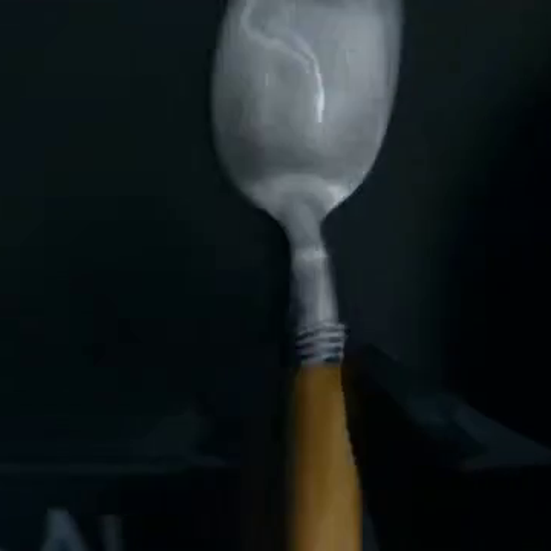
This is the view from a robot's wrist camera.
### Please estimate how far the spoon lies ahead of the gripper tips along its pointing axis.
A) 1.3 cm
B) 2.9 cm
B

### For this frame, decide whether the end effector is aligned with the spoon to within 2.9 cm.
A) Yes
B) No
B

